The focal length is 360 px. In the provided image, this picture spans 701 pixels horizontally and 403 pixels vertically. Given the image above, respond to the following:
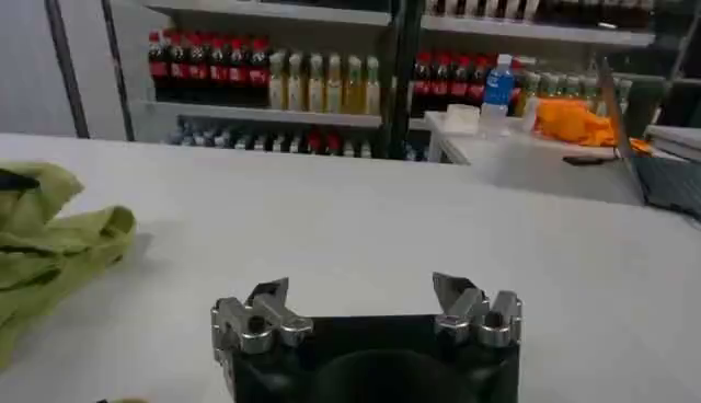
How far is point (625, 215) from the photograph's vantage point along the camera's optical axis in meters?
0.560

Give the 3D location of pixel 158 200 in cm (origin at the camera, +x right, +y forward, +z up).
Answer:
(-26.7, 49.0, 1.0)

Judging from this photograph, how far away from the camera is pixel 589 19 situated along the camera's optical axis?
1338 mm

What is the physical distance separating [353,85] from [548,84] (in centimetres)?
74.8

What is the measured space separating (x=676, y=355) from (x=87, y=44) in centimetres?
240.2

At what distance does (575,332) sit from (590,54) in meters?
1.786

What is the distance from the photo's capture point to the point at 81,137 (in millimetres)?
1987

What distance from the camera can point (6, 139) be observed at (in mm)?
675

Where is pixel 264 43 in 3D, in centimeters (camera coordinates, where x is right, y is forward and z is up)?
(-33.7, 134.9, 61.6)

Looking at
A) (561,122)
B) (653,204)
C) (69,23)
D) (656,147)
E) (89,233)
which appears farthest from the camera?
(69,23)

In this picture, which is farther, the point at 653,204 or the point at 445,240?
the point at 653,204

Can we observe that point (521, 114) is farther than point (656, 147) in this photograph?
Yes

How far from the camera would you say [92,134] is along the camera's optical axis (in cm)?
199.9

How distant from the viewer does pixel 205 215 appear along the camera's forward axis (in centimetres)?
46.4

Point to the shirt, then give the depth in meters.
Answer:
[48,246], 0.301 meters

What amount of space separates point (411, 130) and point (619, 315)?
120.4cm

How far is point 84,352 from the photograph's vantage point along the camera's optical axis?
26.2 cm

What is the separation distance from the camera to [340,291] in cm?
34.5
